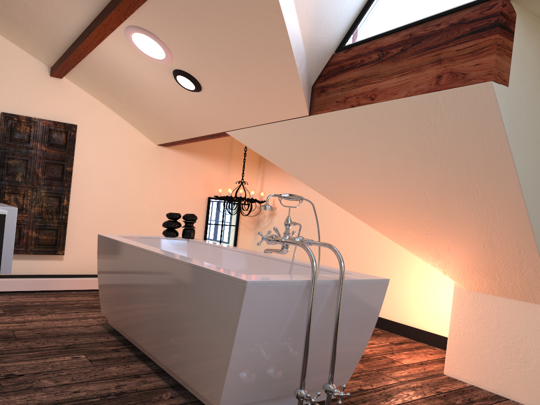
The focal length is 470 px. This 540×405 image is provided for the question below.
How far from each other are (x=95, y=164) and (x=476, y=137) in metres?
3.75

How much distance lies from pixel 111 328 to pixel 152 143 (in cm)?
237

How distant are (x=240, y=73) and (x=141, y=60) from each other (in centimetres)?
96

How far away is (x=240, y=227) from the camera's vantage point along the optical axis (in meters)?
5.77

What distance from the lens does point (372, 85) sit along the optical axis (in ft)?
8.38

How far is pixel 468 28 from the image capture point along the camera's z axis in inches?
83.1

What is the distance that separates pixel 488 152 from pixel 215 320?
146cm

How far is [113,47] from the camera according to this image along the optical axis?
3465mm

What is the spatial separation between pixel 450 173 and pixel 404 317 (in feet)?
5.95

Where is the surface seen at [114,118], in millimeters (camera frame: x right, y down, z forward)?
(-1608, -1055, 4822)

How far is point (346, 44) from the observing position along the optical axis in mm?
2771

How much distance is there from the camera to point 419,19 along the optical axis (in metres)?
2.35

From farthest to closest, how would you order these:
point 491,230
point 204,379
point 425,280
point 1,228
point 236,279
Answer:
point 425,280, point 491,230, point 204,379, point 236,279, point 1,228

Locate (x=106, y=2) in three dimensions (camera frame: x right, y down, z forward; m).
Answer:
(-1.02, -1.37, 2.92)

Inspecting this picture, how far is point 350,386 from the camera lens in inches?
103

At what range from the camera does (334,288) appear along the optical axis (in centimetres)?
202

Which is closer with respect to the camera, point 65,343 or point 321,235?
point 65,343

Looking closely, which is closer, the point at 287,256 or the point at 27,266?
the point at 27,266

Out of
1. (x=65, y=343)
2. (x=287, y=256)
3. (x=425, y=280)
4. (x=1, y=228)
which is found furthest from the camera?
(x=287, y=256)

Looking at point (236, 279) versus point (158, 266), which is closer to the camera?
point (236, 279)

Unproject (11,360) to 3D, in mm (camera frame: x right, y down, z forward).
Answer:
(-1402, 758, 2532)

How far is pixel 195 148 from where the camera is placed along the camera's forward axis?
5.35m

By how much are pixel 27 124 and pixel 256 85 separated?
8.32 ft
